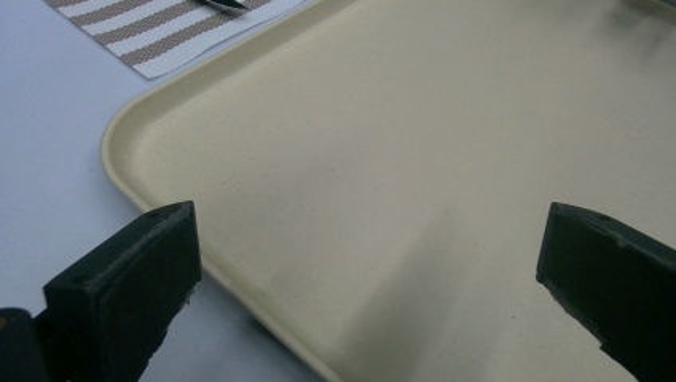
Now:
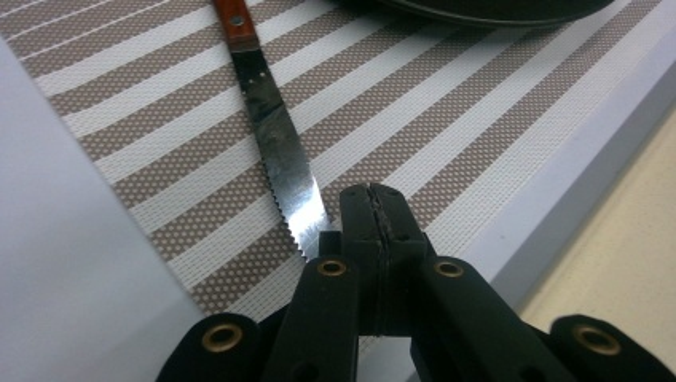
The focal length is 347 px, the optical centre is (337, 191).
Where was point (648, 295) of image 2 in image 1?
[363, 39]
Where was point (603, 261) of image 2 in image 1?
[340, 27]
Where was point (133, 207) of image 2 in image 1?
[59, 9]
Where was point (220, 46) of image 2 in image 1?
out of view
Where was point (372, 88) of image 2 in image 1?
out of view
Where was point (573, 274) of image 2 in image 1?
[320, 31]
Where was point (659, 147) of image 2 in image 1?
out of view
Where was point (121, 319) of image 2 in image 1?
[53, 48]
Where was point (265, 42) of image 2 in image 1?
out of view
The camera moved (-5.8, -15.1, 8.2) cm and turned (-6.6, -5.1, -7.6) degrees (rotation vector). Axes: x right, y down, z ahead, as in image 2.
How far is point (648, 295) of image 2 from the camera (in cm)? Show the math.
Match in image 1: (363, 39)
Lens distortion: small
Corrected for the turn = (363, 39) rotated by (6.6, 5.1, 7.6) degrees = (421, -6)
Disparity in y = -6 - 295 = -301 px
Pixels from centre = -6 - 191 = -197 px
Depth = (focal length × move down - pixels from centre × move ahead) / disparity = (347 × (-15.1) - (-197) × 8.2) / (-301) = (-5239.7 - (-1615.4)) / (-301) = -3624.3 / (-301) = 12.0 cm
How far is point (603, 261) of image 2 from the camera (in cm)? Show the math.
Match in image 1: (340, 27)
Lens distortion: small
Corrected for the turn = (340, 27) rotated by (6.6, 5.1, 7.6) degrees = (398, -22)
Disparity in y = -22 - 261 = -283 px
Pixels from centre = -22 - 191 = -213 px
Depth = (focal length × move down - pixels from centre × move ahead) / disparity = (347 × (-15.1) - (-213) × 8.2) / (-283) = (-5239.7 - (-1746.6)) / (-283) = -3493.1 / (-283) = 12.3 cm
